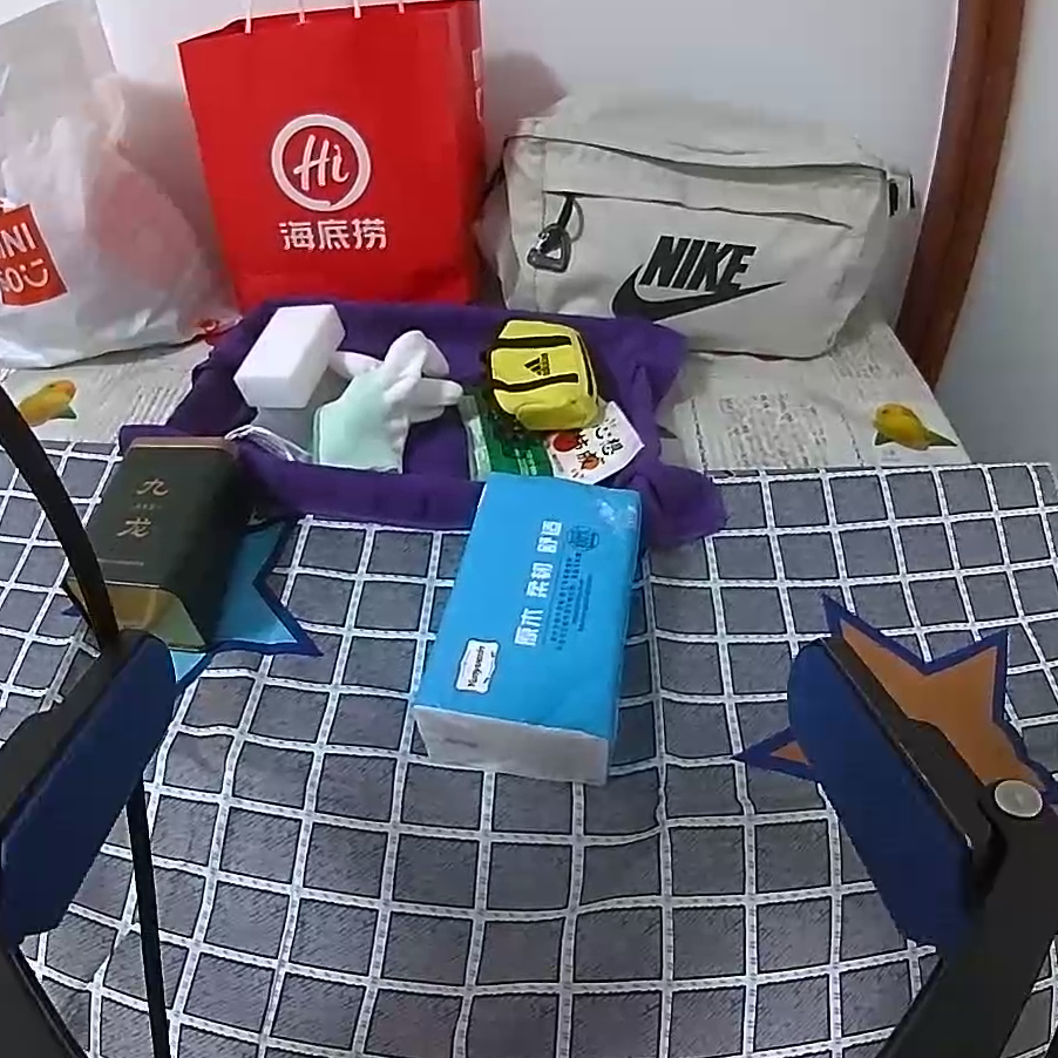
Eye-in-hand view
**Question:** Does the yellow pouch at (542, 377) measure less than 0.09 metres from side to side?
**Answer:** yes

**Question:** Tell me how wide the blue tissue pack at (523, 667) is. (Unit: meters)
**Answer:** 0.087 metres

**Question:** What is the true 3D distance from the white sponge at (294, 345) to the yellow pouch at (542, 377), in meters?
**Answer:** 0.177 metres

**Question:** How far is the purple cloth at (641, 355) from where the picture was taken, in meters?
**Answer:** 0.529 metres

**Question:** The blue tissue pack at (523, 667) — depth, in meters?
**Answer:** 0.309 metres

